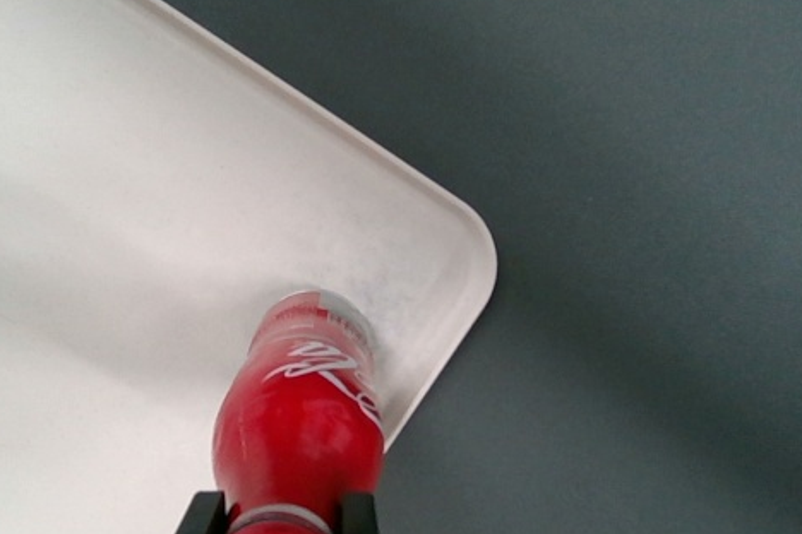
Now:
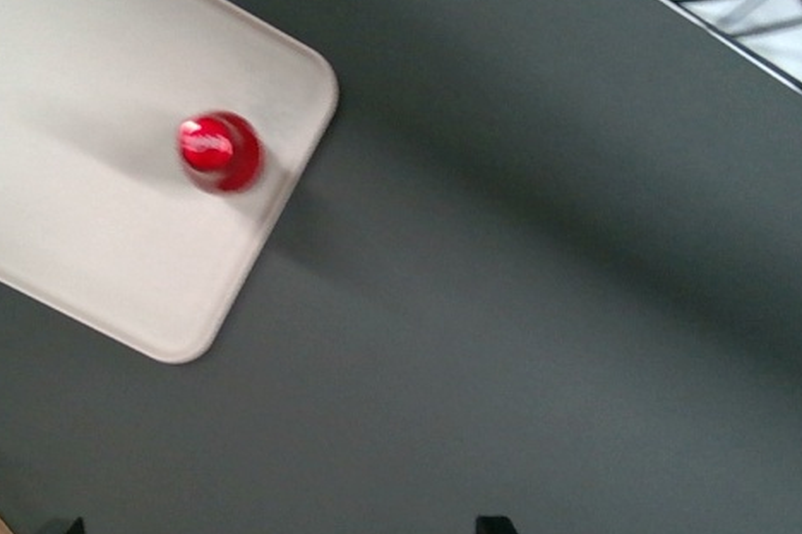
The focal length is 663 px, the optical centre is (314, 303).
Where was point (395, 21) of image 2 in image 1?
[596, 165]
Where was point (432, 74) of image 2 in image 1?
[648, 251]
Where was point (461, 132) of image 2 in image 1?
[686, 345]
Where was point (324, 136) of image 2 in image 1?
[467, 335]
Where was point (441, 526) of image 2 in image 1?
out of view
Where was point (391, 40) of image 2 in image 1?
[588, 194]
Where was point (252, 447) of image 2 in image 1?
out of view
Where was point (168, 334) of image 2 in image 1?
out of view
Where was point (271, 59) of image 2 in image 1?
[394, 210]
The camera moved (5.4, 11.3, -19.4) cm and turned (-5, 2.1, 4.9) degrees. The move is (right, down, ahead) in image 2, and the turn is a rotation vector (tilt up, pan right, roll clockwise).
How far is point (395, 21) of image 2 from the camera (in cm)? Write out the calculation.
In image 1: (596, 165)
Lens distortion: small
With the camera's turn undone = (596, 165) rotated by (5, -2.1, -4.9) degrees = (559, 83)
Disparity in x = 559 − 395 = 164 px
Pixels from centre = 559 − 314 = 245 px
Depth = (focal length × move right − pixels from centre × move ahead) ÷ disparity = (663 × 5.4 − 245 × (-19.4)) ÷ 164 = (3580.2 − (-4753)) ÷ 164 = 8333.2 ÷ 164 = 50.8 cm
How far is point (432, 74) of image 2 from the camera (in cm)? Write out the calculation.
In image 1: (648, 251)
Lens distortion: small
With the camera's turn undone = (648, 251) rotated by (5, -2.1, -4.9) degrees = (614, 166)
Disparity in x = 614 − 432 = 182 px
Pixels from centre = 614 − 314 = 300 px
Depth = (focal length × move right − pixels from centre × move ahead) ÷ disparity = (663 × 5.4 − 300 × (-19.4)) ÷ 182 = (3580.2 − (-5820)) ÷ 182 = 9400.2 ÷ 182 = 51.6 cm
